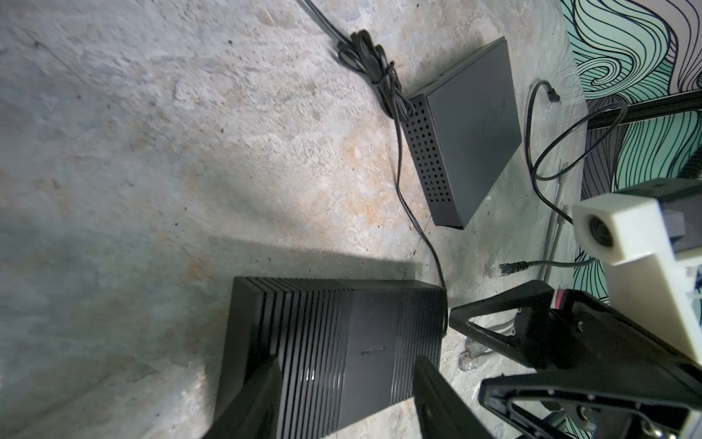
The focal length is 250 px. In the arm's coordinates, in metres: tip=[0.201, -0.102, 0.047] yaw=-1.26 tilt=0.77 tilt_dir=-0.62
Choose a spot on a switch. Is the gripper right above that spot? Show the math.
Switch: pixel (342, 334)
Where the gripper would land: (316, 347)
Gap right in the picture ≈ 0.014 m
Gap up in the picture ≈ 0.002 m
Picture right, in the arm's axes = (cos(yaw), sin(yaw)) = (cos(-1.26), sin(-1.26)) = (0.306, -0.952)
Picture up, in the arm's axes = (-sin(yaw), cos(yaw)) = (0.952, 0.306)
Move = gap right × picture right + gap up × picture up = 0.014 × (0.306, -0.952) + 0.002 × (0.952, 0.306) = (0.006, -0.013) m
Target = tip + move = (0.201, -0.102) + (0.006, -0.013) = (0.207, -0.115) m
Length of the move = √(0.006² + (-0.013)²) = 0.014 m
Lined up (within 0.02 m)? 0.014 < 0.02, so yes
